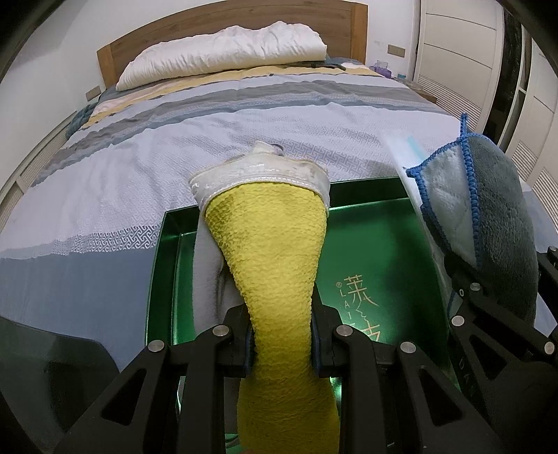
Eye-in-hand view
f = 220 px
Q: In this picture, how far from the camera is point column 110, row 308? [millimetres] Roughly is fine. Just the number.
A: 141
Q: In this picture, how far from the camera is point column 355, row 260? [millimetres] Roughly is fine. Just the number.
A: 156
Q: In this picture, how far from the camera is point column 340, row 356? [millimetres] Roughly is fine. Just the number.
A: 73
Q: In this picture, how far from the camera is point column 290, row 334? [millimetres] Roughly is fine. Just the number.
A: 84
Q: In this picture, how far from the camera is point column 292, row 386? [millimetres] Roughly is fine. Just the number.
A: 78
Q: In this picture, how far from the camera is point column 420, row 272? [millimetres] Roughly is fine. Just the number.
A: 147
